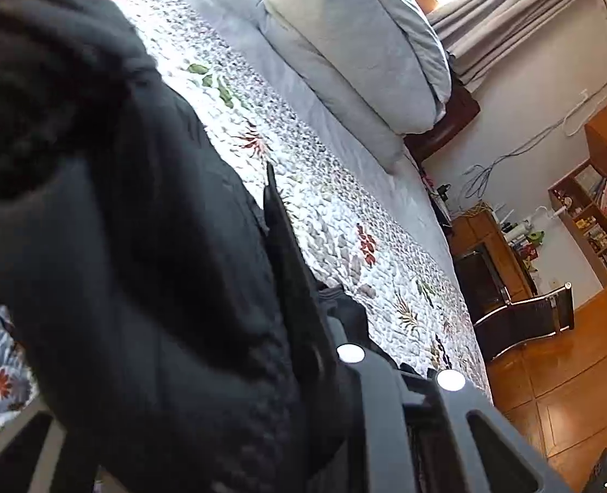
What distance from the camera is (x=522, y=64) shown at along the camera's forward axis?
169.7 cm

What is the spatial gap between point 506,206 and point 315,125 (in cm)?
241.4

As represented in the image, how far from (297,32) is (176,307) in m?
0.964

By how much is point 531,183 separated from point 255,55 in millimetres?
2628

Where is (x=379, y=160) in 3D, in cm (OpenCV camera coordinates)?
(25.7, -28.1, 107.1)

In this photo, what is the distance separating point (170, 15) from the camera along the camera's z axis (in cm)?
42.2

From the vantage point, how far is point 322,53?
831 mm

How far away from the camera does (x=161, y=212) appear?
5.8 centimetres

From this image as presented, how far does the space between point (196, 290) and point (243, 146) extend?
39.2 cm

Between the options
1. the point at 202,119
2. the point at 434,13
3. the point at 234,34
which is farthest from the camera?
the point at 434,13

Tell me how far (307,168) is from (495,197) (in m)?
2.438

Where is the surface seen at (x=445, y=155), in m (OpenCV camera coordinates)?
(1.034, -0.616, 2.183)

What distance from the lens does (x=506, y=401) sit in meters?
1.490

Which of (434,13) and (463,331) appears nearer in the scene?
(463,331)

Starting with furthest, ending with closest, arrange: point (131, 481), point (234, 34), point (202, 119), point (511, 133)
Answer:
point (511, 133)
point (234, 34)
point (202, 119)
point (131, 481)

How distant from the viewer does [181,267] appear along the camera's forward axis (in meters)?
0.060

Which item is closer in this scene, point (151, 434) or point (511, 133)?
point (151, 434)

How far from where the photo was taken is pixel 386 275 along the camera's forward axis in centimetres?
61.4

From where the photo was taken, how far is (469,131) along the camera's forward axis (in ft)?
6.804

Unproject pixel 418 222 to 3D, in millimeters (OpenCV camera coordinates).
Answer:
(394, -75, 1089)

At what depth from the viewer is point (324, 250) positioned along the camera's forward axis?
47.9 centimetres

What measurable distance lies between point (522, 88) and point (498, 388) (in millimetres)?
1960

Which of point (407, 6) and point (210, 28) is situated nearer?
point (210, 28)
